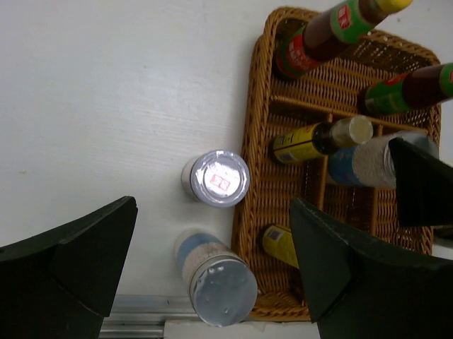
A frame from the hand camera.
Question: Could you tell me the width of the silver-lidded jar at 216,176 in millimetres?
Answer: about 59 millimeters

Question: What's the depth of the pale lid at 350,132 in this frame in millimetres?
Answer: about 254 millimeters

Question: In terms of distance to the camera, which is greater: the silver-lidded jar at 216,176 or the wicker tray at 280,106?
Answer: the wicker tray

